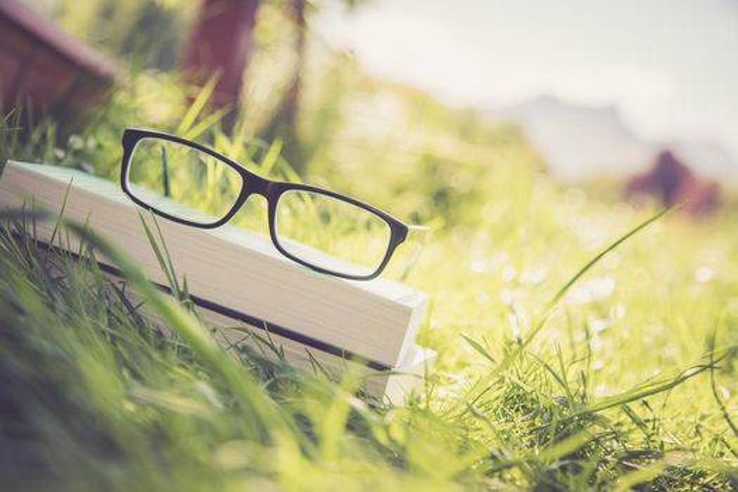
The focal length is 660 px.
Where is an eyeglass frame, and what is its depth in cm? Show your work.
Pixel: (259, 190)
Opposite edges: (124, 153), (397, 246)
Apparent size = √((397 − 124)² + (246 − 153)²) = 288 px
Real size ≈ 11.1 cm
Distance from the camera = focal length × real size / apparent size = 660 × 11.1 / 288 = 25.4 cm
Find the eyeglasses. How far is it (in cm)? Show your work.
Pixel: (290, 204)
Opposite edges: (124, 159), (413, 257)
Apparent size = √((413 − 124)² + (257 − 159)²) = 305 px
Real size ≈ 16.4 cm
Distance from the camera = focal length × real size / apparent size = 660 × 16.4 / 305 = 35.5 cm
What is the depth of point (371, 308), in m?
0.221
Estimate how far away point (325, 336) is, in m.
0.227
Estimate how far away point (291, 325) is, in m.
0.229
